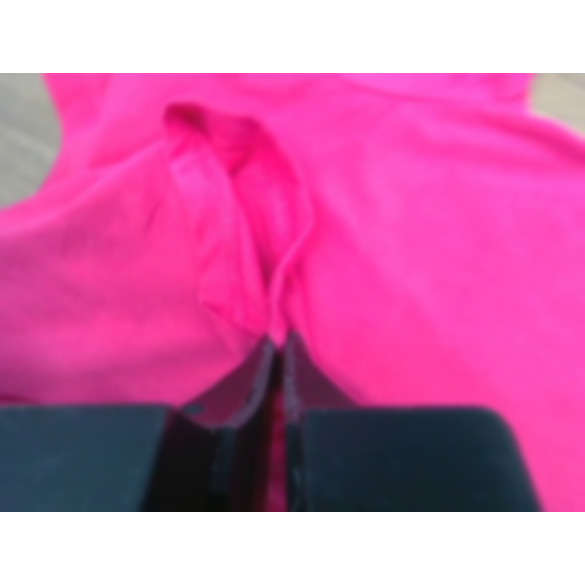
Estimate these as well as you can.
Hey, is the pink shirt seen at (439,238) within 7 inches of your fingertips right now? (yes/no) Yes
